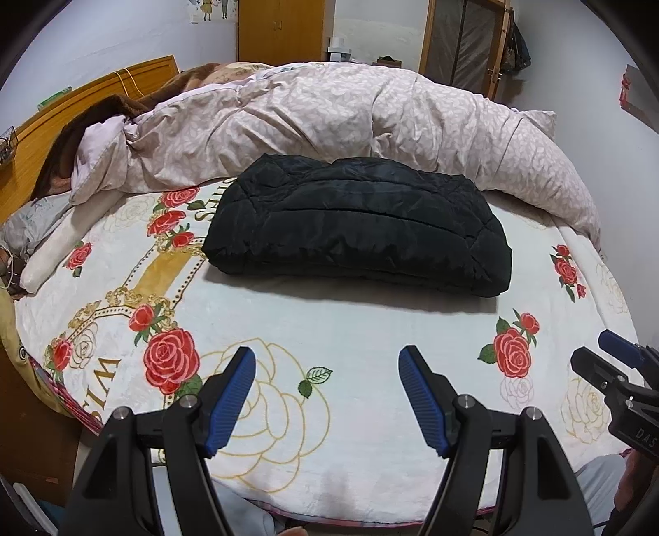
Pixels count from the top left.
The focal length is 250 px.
Give me the range from the camera to the rose-patterned blanket located at [329, 330]. -> About 34.0 cm
Find the black quilted jacket and give the pixel. -> [354, 230]
Camera distance of the spot at [425, 226]? -> About 33.0 cm
Find a bunched pink duvet. Give the pixel, then the depth in centimeters. -> [329, 120], 50.5 cm
